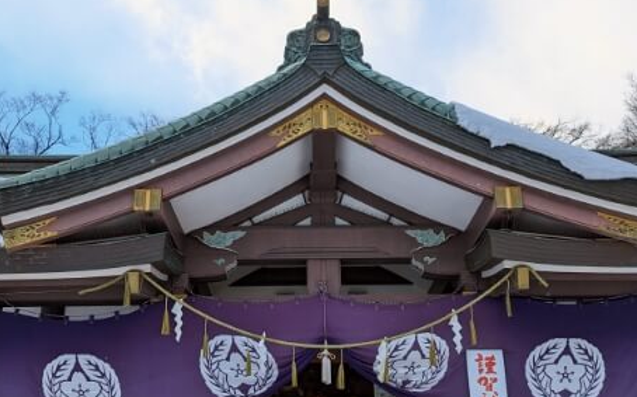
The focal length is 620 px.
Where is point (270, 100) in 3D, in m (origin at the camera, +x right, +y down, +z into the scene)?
(-0.49, -0.99, 6.26)

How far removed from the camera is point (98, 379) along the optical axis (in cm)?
665

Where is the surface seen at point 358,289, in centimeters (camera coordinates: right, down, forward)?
(61, 140, 949)

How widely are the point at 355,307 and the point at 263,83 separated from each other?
2711 millimetres

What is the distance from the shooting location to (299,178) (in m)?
7.43

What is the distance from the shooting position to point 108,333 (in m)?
6.83

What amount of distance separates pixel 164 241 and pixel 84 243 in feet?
2.98

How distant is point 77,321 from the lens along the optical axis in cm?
684

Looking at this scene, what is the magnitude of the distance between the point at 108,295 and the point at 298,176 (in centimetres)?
269

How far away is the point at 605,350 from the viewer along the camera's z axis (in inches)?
270

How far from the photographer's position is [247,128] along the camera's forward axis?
6.25m

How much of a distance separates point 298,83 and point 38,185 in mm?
2777

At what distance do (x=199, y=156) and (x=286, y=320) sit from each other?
2005mm

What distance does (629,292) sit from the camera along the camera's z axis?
724cm

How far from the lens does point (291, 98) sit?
6236 millimetres

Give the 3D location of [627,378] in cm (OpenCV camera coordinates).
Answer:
(336, 195, 675)

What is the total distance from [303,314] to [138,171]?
231 cm

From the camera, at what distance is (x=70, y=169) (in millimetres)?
6246
